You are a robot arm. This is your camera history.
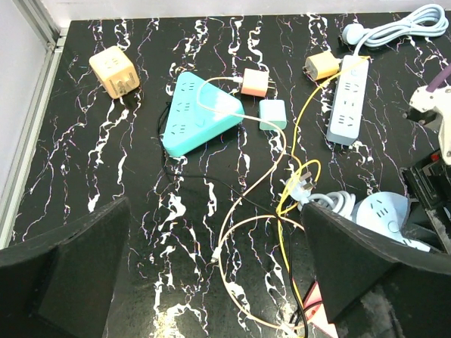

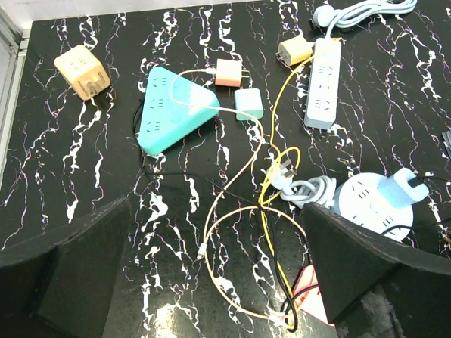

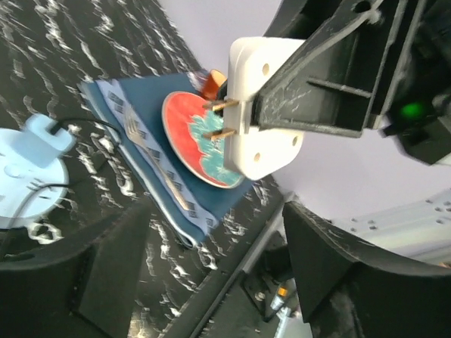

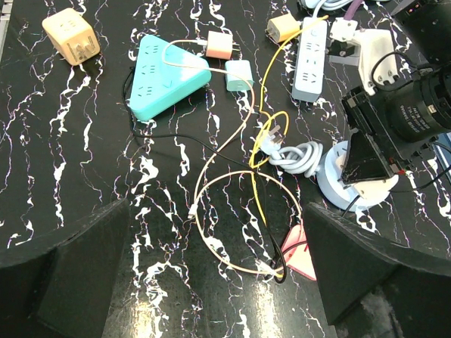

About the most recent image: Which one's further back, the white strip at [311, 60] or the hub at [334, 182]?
That's the white strip.
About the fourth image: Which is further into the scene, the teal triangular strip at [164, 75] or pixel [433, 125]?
The teal triangular strip at [164, 75] is farther.
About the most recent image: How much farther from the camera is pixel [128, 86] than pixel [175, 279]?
My estimate is 4.4in.
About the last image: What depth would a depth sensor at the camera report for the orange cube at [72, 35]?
Depth: 17.5in.
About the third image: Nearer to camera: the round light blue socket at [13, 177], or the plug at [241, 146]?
The plug, it seems.
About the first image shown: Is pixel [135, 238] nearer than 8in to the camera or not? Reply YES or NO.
NO.
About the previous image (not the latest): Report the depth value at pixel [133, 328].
Approximately 13.2in.
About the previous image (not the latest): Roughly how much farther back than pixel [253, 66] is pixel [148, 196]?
Around 12.7in, I think.
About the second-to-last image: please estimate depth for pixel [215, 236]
20.2in or so.
